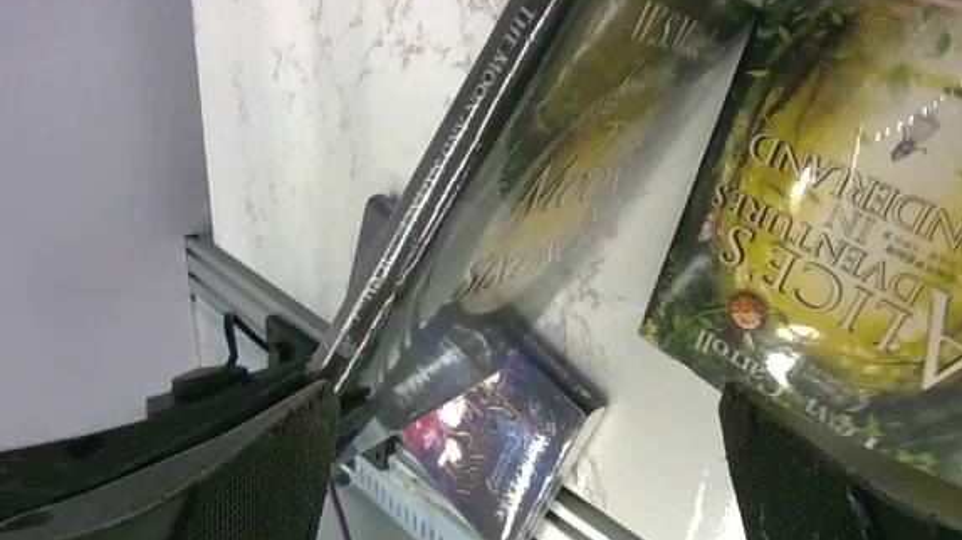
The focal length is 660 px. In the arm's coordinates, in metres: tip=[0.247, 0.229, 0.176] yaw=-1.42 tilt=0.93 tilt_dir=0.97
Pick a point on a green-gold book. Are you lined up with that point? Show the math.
Green-gold book: pixel (867, 267)
Going straight down, the gripper lands at: (802, 276)
Error right in the image ≈ 0.023 m
Error up in the image ≈ 0.008 m
Image right, in the arm's axes = (cos(yaw), sin(yaw)) = (cos(-1.42), sin(-1.42)) = (0.150, -0.989)
Image up, in the arm's axes = (-sin(yaw), cos(yaw)) = (0.989, 0.150)
Move = error right * image right + error up * image up = 0.023 * (0.150, -0.989) + 0.008 * (0.989, 0.150) = (0.011, -0.022) m
Goal = tip + move = (0.247, 0.229) + (0.011, -0.022) = (0.258, 0.207) m
Distance to move = sqrt(0.011^2 + (-0.022)^2) = 0.025 m
Lined up (within 0.02 m)? 0.025 >= 0.02, so no
